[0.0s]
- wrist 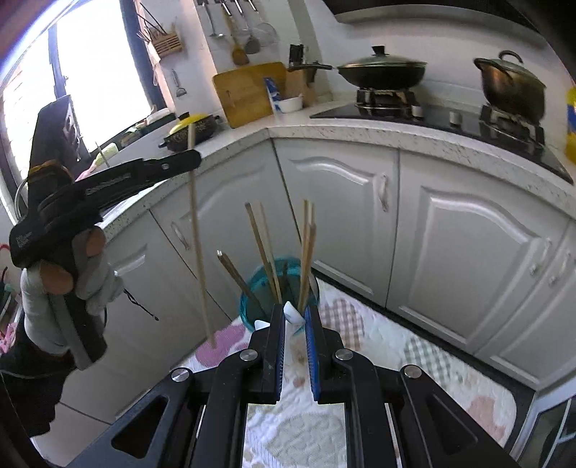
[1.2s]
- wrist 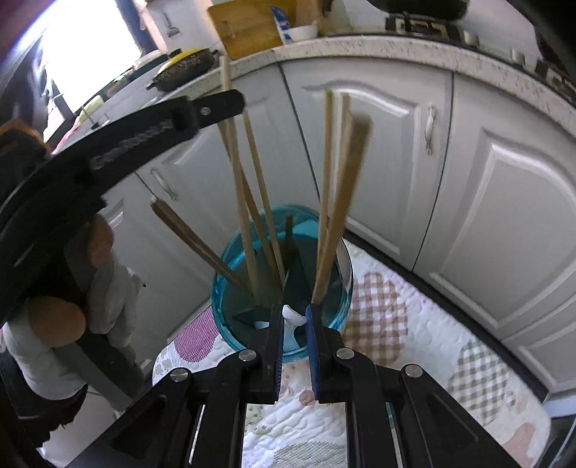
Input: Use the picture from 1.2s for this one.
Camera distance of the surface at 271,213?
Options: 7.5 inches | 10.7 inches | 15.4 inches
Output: 7.5 inches
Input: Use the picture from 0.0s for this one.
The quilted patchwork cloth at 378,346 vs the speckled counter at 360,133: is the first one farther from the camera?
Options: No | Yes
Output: No
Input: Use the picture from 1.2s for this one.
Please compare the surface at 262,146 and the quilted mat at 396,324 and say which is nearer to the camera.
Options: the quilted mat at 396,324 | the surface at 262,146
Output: the quilted mat at 396,324
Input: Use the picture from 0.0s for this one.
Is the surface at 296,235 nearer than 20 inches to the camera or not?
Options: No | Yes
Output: No
